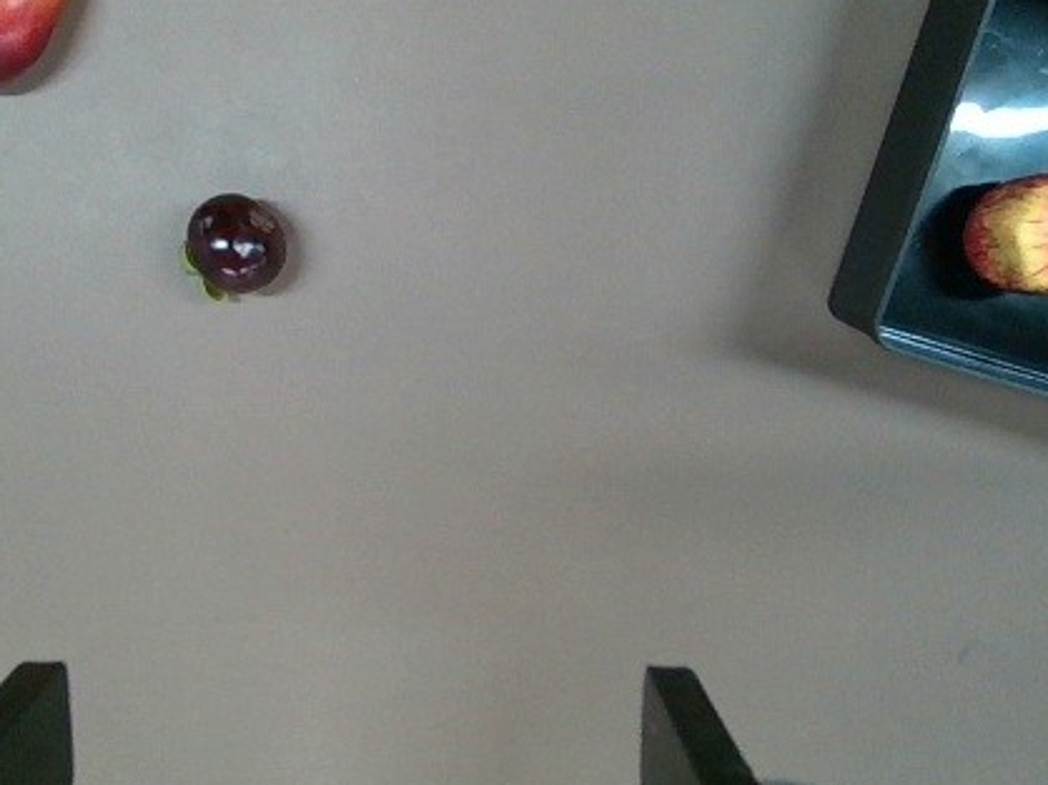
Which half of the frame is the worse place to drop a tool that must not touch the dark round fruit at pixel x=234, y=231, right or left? Left
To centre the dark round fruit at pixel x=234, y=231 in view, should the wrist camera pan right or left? Left
